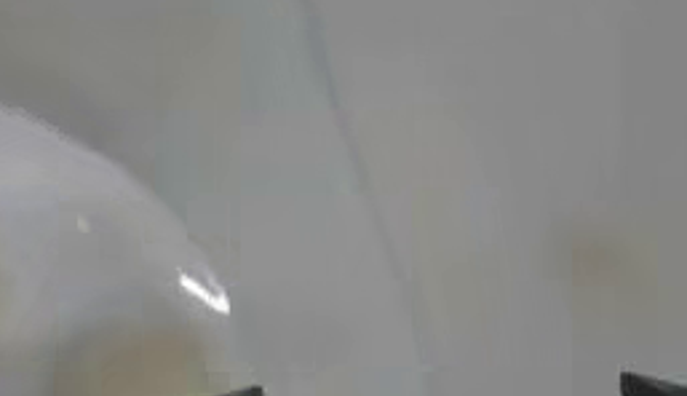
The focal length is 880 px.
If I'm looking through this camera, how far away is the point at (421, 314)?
around 24.4 inches
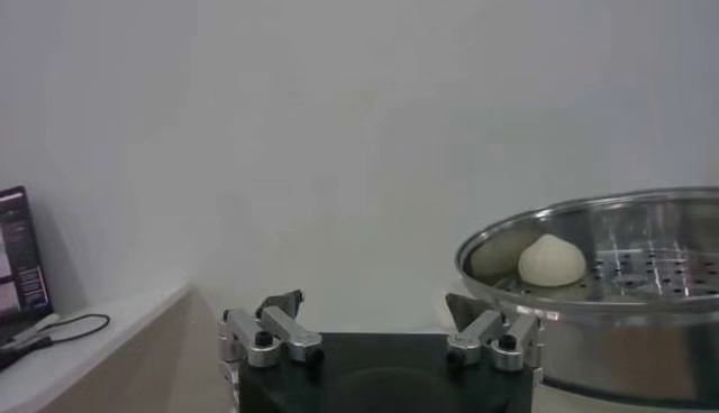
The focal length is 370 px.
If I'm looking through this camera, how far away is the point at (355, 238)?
around 27.3 inches
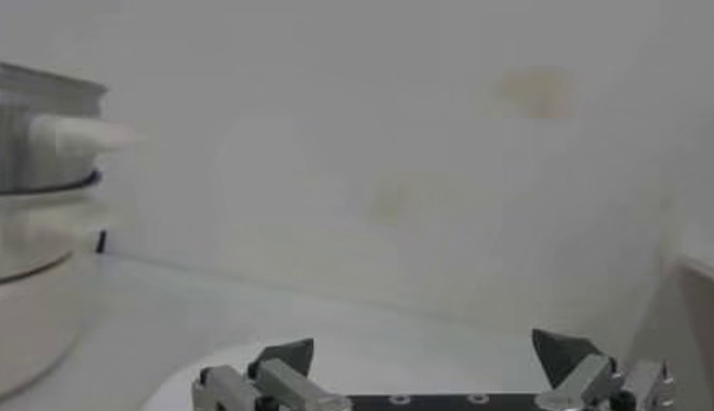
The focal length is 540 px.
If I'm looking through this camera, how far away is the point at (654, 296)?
around 28.1 inches
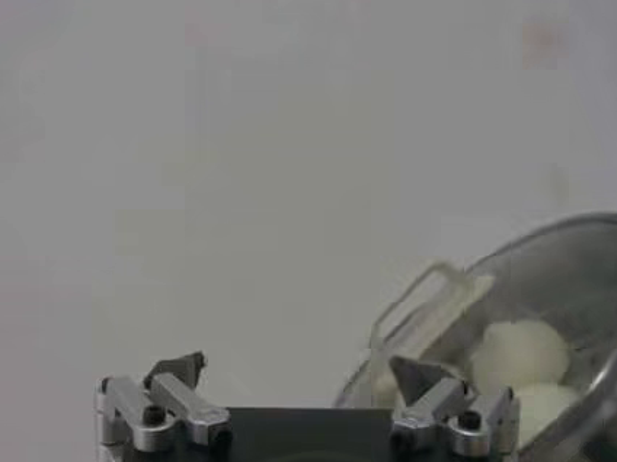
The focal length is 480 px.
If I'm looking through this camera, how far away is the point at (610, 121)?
around 28.1 inches
